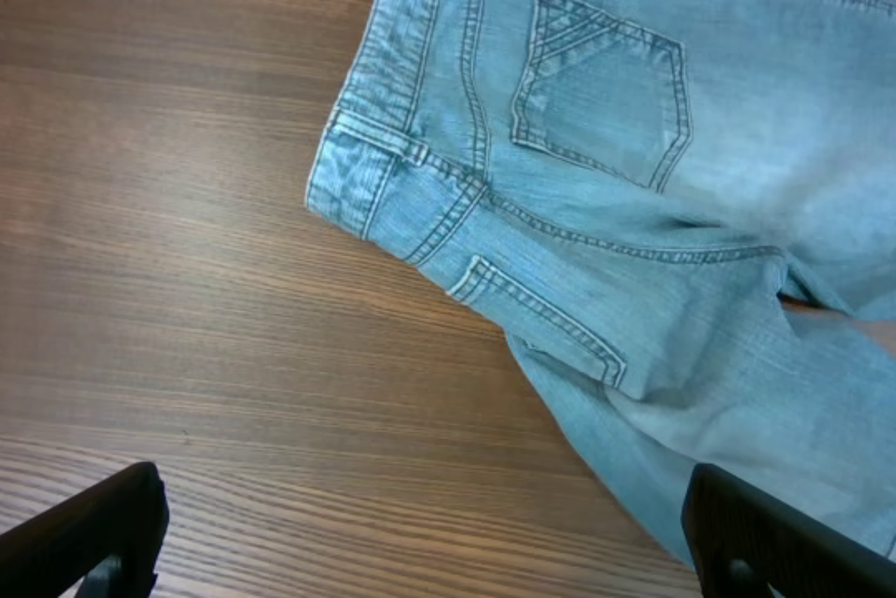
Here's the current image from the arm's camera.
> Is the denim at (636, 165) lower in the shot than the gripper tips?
no
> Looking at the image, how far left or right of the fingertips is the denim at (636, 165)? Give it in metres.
0.140 to the right
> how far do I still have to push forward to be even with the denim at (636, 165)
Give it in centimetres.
29.7
